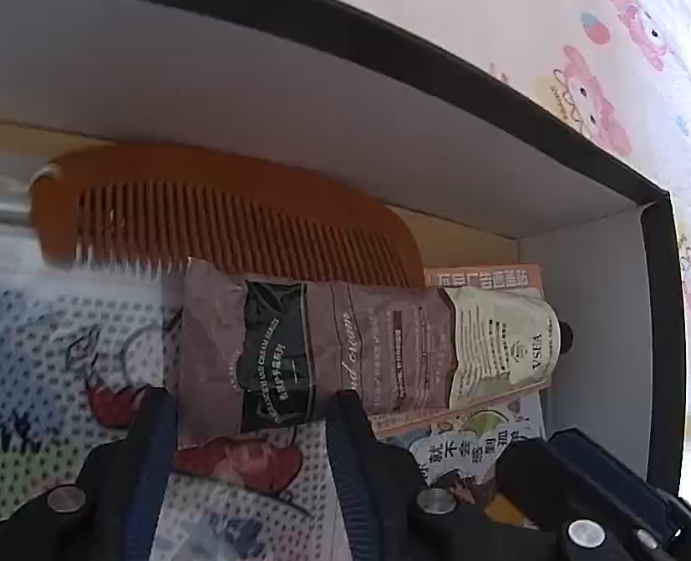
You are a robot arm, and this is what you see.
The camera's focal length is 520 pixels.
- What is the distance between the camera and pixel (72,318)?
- approx. 11.0 cm
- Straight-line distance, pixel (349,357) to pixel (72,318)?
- approx. 7.4 cm
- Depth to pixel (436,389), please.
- approx. 16.0 cm
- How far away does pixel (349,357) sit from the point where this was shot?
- approx. 14.0 cm
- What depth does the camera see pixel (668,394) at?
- approx. 18.6 cm
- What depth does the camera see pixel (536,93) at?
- approx. 30.7 cm
